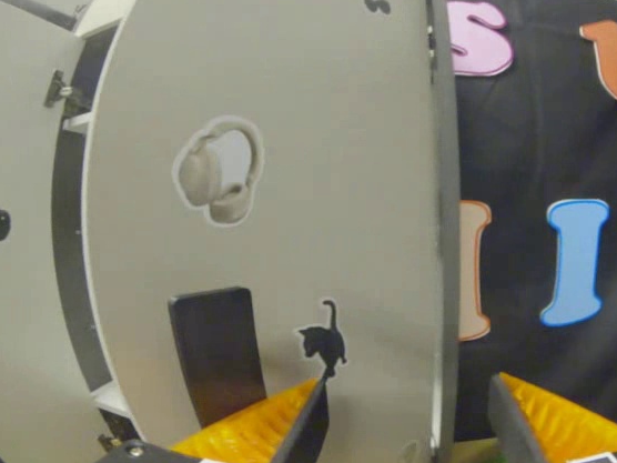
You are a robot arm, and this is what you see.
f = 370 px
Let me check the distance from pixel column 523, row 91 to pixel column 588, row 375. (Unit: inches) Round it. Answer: 32 in
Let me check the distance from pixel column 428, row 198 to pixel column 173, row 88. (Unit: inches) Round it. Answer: 8 in
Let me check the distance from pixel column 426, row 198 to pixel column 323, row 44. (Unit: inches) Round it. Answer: 6 in
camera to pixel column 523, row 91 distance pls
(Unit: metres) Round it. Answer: 0.59 m
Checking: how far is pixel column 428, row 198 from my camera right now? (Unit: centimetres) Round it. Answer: 27 cm
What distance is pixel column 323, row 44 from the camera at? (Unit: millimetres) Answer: 195 mm
